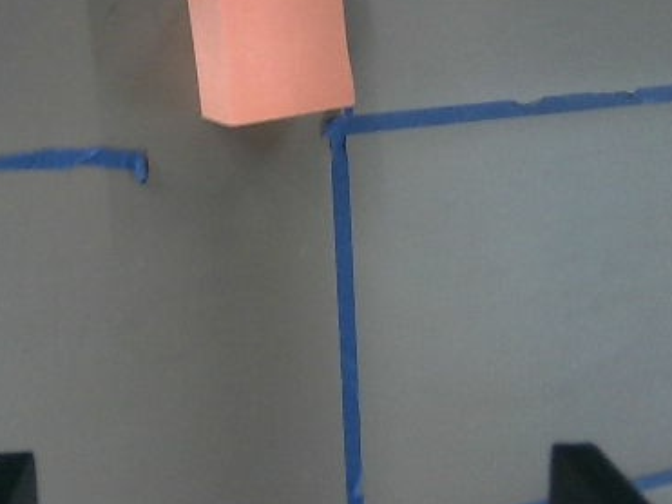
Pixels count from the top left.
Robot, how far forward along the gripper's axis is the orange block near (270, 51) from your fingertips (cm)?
21.5 cm
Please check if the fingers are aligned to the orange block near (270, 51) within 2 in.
No
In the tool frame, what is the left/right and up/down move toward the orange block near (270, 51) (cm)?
Right 0.6 cm and up 8.5 cm
